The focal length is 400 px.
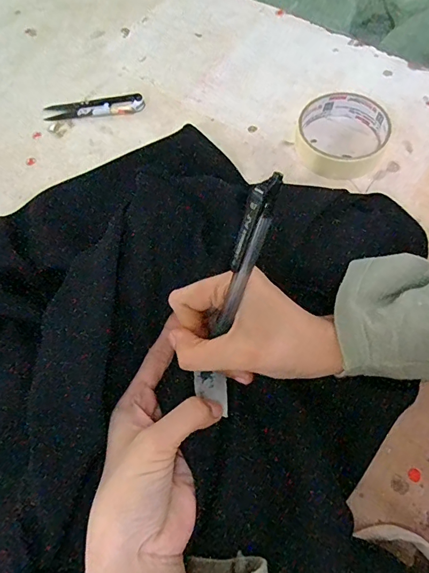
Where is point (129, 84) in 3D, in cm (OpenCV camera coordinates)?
(-9.1, -21.5, 42.9)

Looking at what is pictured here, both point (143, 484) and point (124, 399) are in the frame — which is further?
point (124, 399)

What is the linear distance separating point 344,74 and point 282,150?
12.8 cm

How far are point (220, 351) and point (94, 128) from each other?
0.290m

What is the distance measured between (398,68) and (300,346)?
347mm

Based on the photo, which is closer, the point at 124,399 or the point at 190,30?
the point at 124,399

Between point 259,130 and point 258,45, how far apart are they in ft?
0.415

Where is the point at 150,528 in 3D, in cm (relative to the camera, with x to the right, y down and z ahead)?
(-3.3, 12.4, 20.6)

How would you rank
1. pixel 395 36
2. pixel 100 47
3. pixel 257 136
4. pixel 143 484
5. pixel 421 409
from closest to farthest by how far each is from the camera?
pixel 143 484, pixel 421 409, pixel 257 136, pixel 100 47, pixel 395 36

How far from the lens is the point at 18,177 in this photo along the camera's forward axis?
38.5cm

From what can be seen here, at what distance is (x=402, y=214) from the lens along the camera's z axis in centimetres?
33.2

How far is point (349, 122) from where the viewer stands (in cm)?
39.2

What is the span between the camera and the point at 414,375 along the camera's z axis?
265 millimetres

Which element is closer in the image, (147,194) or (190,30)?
(147,194)

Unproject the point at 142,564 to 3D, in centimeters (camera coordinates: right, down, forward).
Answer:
(-3.6, 14.1, 20.4)

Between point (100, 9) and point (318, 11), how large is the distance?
0.490 meters

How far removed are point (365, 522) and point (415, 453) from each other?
57mm

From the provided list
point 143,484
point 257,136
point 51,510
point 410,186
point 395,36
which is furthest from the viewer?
point 395,36

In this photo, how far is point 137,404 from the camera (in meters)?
0.256

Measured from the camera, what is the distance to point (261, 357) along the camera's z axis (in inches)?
9.52

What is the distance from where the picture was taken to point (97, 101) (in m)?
0.416

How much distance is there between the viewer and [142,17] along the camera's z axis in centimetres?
48.3

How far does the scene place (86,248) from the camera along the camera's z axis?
1.141ft
